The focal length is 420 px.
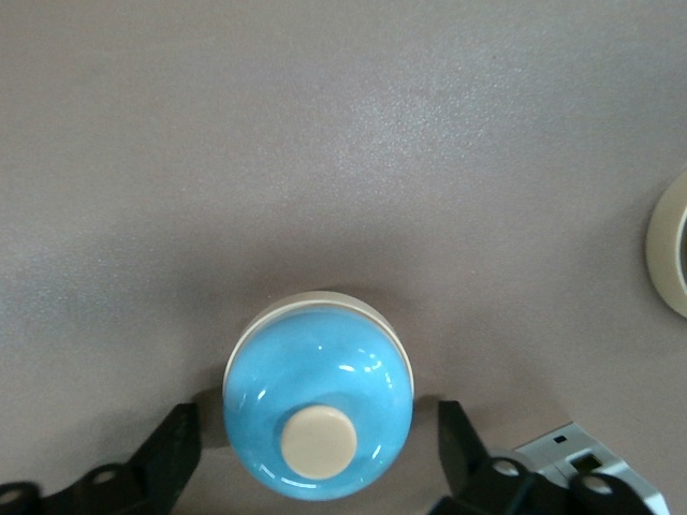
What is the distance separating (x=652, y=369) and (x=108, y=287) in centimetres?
20.0

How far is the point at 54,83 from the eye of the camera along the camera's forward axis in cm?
13.3

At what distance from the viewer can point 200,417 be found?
14.9 cm

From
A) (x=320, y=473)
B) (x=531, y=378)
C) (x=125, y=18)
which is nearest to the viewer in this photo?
(x=320, y=473)

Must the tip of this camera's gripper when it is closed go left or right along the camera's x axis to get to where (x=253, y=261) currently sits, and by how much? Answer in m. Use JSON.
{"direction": "left", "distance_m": 0.021}

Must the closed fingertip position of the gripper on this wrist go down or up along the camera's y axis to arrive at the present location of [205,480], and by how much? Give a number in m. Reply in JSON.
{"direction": "down", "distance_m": 0.022}

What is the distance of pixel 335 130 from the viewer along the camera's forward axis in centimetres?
13.9

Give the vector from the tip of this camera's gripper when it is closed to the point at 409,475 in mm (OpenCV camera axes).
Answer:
(35, 22, -8)

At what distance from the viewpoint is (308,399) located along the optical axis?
0.111m

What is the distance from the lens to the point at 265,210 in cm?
14.1

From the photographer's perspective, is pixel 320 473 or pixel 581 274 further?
pixel 581 274

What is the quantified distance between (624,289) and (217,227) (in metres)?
0.147

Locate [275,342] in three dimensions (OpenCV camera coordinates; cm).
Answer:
(-2.0, 2.4, 12.0)

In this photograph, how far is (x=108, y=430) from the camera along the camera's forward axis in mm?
148

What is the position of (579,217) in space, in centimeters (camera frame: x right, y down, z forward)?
(8.3, -1.5, 14.6)

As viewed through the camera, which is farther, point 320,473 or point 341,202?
point 341,202

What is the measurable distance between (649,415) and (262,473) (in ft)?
0.476

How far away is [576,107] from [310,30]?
3.69 inches

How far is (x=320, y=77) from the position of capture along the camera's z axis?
0.137 meters

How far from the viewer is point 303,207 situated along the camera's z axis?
5.58 inches

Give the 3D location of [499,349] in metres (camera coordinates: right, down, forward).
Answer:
(0.056, 0.033, 0.151)

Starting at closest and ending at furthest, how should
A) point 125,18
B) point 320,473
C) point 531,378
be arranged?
1. point 320,473
2. point 125,18
3. point 531,378

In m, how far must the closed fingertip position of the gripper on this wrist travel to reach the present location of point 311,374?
0.058

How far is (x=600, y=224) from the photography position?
5.79 inches

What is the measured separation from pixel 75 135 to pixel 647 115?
7.63 inches

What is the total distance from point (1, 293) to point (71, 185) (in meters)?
0.045
